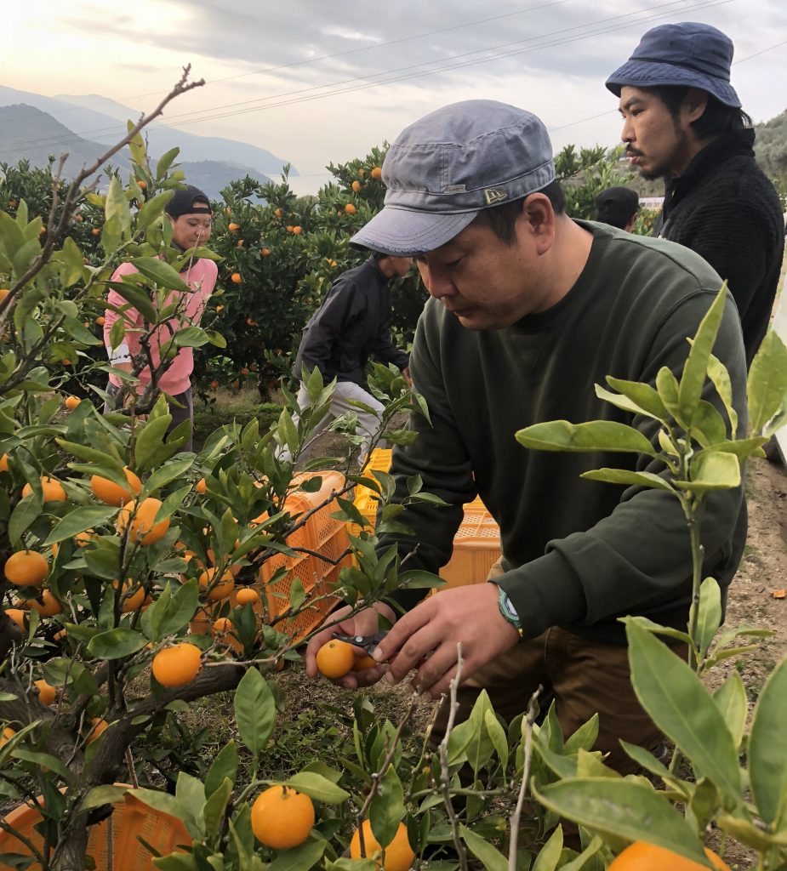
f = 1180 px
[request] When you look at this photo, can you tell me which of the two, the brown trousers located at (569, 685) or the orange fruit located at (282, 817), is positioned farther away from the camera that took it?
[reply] The brown trousers is deeper.
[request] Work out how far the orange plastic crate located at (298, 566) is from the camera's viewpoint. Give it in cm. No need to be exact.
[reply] The depth is 231 centimetres.
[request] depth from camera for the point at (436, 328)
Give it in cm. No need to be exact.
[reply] Maybe 161 centimetres.
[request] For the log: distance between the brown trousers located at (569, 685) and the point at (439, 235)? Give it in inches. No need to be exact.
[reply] Roughly 26 inches in a straight line.
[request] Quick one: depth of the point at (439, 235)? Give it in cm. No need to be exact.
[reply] About 131 centimetres.
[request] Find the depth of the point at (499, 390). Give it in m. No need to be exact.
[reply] The depth is 1.54 metres.
